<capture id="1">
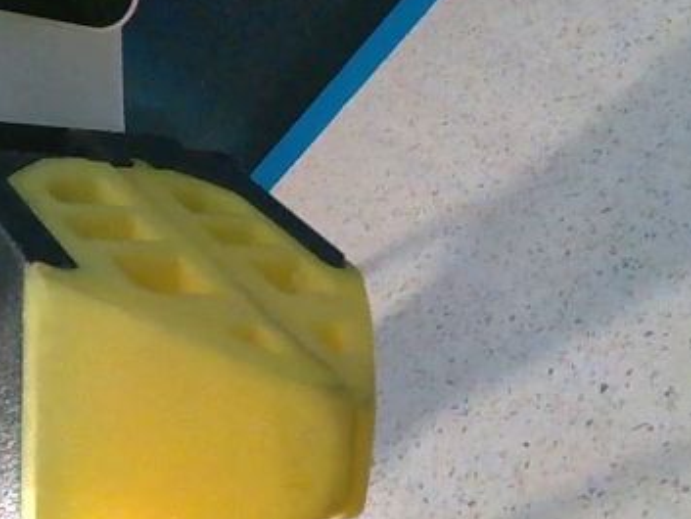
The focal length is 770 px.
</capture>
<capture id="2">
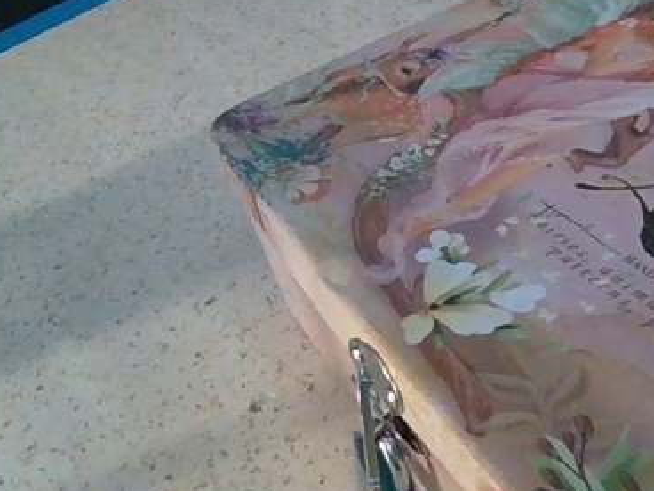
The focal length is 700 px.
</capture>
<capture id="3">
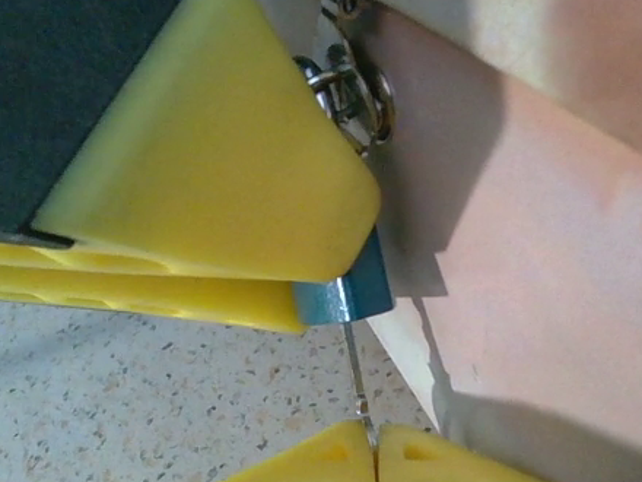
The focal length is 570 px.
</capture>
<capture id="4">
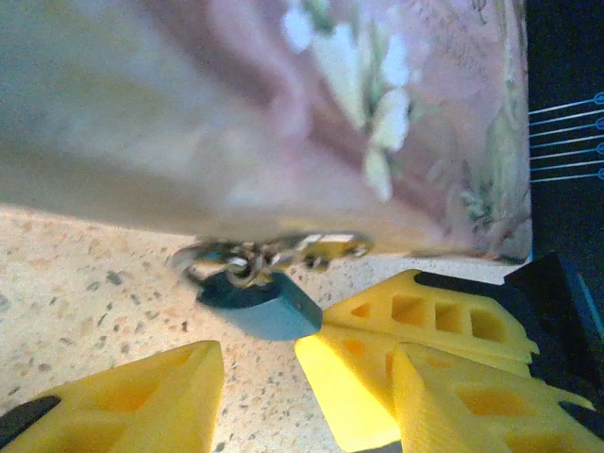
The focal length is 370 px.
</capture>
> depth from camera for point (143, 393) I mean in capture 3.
21.2 centimetres
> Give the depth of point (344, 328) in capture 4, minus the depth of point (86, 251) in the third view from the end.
-25.2 centimetres
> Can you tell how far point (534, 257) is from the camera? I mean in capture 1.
40.1 centimetres
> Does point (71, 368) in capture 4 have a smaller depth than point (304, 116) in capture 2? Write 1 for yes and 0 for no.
1
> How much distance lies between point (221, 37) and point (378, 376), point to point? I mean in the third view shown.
14.5 centimetres
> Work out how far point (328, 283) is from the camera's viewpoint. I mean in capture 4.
18.4 centimetres
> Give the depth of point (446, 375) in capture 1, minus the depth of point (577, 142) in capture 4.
-15.6 centimetres
